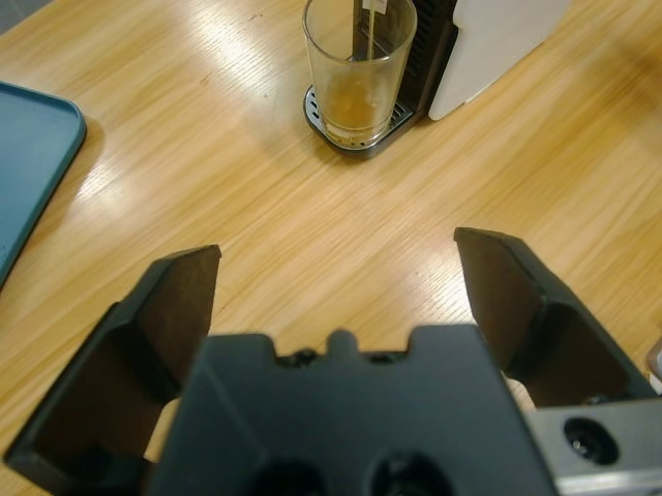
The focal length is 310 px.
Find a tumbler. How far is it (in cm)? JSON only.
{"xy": [358, 64], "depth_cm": 19.1}
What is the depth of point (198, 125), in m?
0.300
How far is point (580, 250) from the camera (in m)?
0.270
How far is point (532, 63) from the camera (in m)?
0.313
